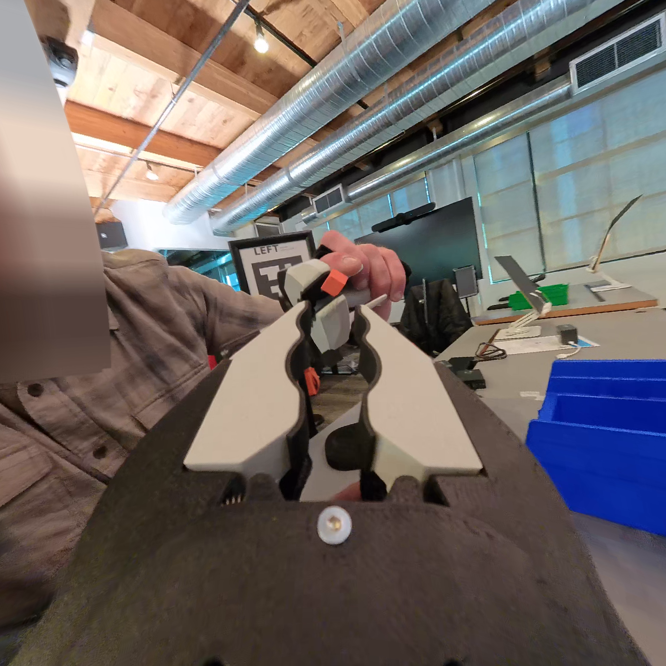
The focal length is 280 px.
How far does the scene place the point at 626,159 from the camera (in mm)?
3460

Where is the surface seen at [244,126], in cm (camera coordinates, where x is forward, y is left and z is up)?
(368.9, 117.0, 272.7)

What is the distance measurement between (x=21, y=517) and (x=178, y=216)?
17.020 ft

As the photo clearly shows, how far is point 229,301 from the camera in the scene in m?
0.471

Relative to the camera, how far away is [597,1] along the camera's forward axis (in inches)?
80.46

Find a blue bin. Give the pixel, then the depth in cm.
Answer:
[605,432], 24.3 cm

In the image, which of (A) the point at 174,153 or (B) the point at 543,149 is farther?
(B) the point at 543,149

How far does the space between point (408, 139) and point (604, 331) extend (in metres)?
4.590

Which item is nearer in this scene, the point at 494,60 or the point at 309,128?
the point at 494,60

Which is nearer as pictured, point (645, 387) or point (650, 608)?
point (650, 608)

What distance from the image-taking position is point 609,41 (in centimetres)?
278.8

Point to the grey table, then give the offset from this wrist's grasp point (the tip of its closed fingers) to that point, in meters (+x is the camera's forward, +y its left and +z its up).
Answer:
(504, 389), offset (0.583, -0.452, -0.163)

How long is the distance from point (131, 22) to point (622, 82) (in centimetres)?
517.6

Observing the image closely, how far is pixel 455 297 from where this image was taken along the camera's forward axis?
2003mm

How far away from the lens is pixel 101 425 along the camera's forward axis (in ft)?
1.019

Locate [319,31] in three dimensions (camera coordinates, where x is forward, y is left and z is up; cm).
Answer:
(262.7, 12.2, 283.5)

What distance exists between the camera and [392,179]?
14.887 feet

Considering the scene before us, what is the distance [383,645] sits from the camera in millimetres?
38

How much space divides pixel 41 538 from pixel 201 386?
1.040 ft
